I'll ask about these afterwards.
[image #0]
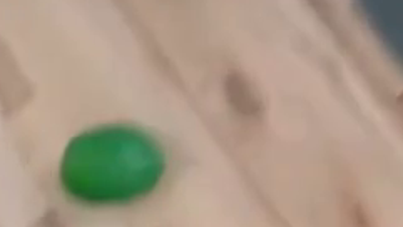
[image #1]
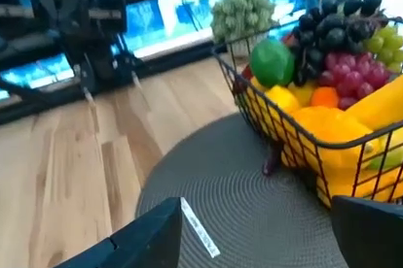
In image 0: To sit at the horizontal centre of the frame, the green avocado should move right.
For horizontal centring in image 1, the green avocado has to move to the left.
